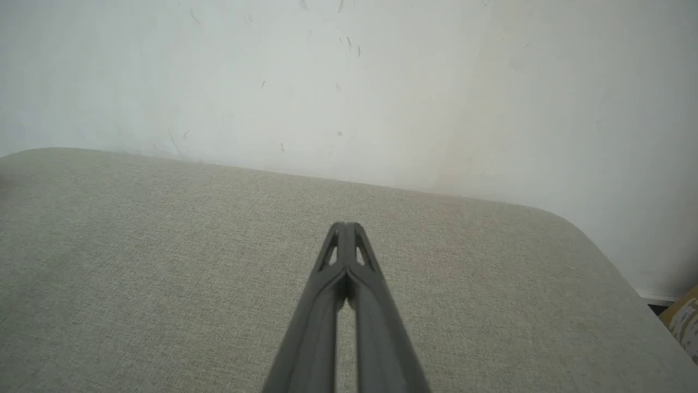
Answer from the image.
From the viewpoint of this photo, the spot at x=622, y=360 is 23.7 centimeters away.
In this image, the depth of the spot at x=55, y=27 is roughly 50.5 centimeters.
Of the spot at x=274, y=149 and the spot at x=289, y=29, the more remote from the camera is the spot at x=274, y=149.
